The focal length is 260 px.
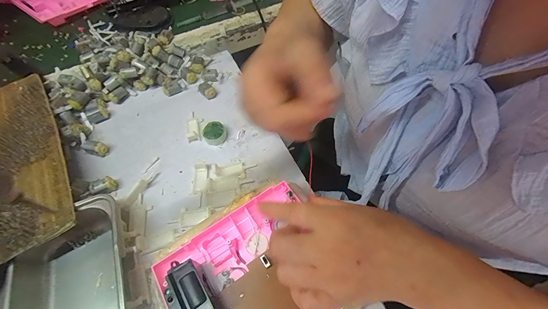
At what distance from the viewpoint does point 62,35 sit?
1.719ft

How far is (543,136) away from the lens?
157 mm

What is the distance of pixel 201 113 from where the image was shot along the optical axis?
16.13 inches

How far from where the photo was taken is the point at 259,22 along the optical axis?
0.516m

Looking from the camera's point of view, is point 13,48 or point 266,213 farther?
point 13,48

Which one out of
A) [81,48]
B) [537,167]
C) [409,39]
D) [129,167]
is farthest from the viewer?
[81,48]

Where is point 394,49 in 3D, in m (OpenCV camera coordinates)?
(0.105, -0.092, 0.224)

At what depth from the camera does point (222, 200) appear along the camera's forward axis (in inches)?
12.94

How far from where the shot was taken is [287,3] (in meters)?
0.348

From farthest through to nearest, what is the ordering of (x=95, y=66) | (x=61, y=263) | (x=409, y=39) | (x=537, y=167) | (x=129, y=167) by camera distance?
(x=95, y=66) > (x=129, y=167) > (x=61, y=263) > (x=409, y=39) > (x=537, y=167)

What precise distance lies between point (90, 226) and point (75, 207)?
0.101ft

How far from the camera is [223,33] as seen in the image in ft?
1.624

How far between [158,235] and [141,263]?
0.110 feet

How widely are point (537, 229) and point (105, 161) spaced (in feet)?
1.553

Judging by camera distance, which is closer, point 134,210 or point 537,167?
point 537,167

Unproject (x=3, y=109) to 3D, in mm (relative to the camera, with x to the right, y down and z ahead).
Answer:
(-387, -64, 368)

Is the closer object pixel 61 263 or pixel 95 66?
pixel 61 263

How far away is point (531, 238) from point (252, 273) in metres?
0.228

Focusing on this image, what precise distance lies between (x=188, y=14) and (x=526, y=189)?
60.0 centimetres

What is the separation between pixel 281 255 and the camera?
21.2 centimetres

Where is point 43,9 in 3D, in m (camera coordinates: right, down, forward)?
(-0.492, -0.309, 0.549)

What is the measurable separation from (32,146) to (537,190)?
0.513 metres

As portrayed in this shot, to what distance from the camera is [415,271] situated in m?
0.196
